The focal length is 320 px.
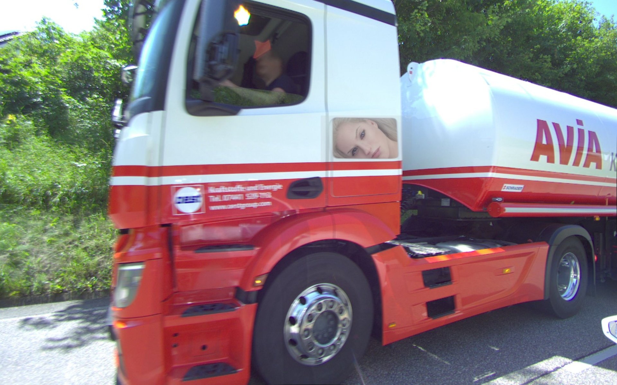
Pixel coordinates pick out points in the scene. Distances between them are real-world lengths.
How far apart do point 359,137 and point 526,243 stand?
8.42 ft

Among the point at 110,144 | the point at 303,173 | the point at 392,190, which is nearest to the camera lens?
the point at 303,173

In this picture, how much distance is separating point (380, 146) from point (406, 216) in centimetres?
63

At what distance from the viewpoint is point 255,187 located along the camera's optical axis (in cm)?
229

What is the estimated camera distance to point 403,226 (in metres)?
2.73

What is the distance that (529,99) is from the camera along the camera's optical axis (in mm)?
3951

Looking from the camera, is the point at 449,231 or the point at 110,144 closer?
the point at 449,231

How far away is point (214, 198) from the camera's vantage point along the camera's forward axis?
2402 mm

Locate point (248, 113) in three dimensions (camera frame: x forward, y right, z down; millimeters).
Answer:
(2277, -448, -561)

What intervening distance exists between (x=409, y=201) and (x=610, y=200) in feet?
15.1

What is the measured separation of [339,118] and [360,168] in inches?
16.8

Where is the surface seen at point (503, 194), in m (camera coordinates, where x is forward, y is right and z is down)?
(3.98, 2.42, 0.00)

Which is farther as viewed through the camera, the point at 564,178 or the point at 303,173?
the point at 564,178

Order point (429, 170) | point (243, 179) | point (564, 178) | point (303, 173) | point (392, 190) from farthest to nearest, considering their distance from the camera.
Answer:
1. point (564, 178)
2. point (429, 170)
3. point (392, 190)
4. point (303, 173)
5. point (243, 179)

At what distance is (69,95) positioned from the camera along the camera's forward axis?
829 cm

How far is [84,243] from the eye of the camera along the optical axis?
208 inches

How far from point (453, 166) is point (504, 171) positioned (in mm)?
627

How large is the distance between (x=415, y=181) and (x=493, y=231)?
2.08 metres

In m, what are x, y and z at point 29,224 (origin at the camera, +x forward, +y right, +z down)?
(5.20, -4.62, 0.46)

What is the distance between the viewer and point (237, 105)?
2273 millimetres

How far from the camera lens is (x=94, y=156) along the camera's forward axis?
22.5ft

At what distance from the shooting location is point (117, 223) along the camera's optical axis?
575 cm

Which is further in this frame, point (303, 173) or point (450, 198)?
point (450, 198)
